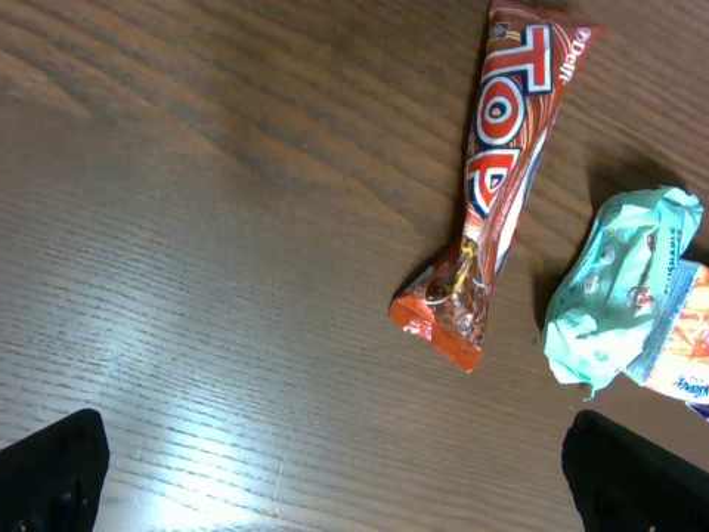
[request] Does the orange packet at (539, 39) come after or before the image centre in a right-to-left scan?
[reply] Before.
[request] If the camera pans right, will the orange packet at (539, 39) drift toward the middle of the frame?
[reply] Yes.
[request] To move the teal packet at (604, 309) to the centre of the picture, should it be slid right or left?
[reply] Left.
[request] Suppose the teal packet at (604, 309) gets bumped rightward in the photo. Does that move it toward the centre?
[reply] No.
